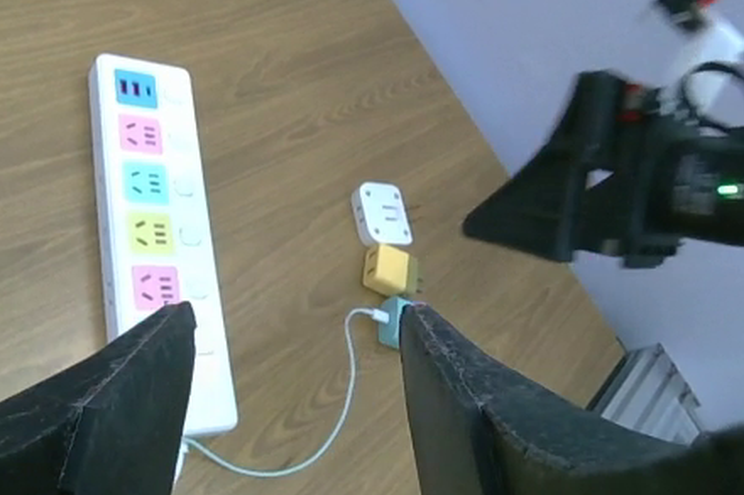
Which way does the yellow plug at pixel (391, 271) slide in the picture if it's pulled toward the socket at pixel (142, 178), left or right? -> Left.
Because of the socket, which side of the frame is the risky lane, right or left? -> Left.
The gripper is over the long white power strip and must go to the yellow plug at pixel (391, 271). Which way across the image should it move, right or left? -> Right.
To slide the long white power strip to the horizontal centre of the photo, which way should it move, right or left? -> Right.
